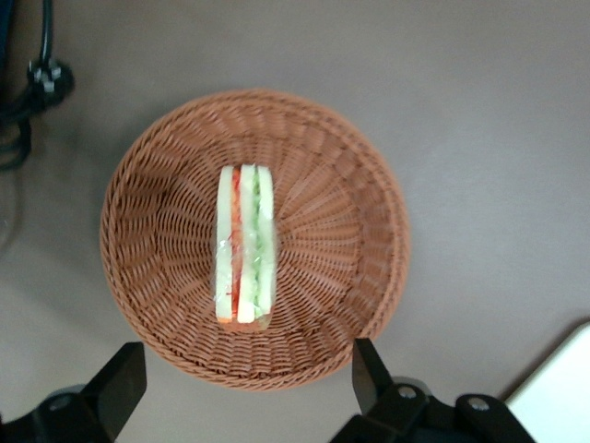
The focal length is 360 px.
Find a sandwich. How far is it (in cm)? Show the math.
Position in the image: (244, 245)
Opposite edges: (215, 247), (276, 247)
Size in the image = 276 − 215 = 61 px
Real size ≈ 5.1 cm
Distance = focal length × real size ÷ size in the image = 360 × 5.1 ÷ 61 = 30.1 cm
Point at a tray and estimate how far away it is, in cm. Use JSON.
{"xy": [553, 388], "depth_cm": 41.3}
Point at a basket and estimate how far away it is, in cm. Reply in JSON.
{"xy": [350, 276], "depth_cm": 38.3}
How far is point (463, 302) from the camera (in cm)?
39.8
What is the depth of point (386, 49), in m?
0.347
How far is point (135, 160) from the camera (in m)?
0.316
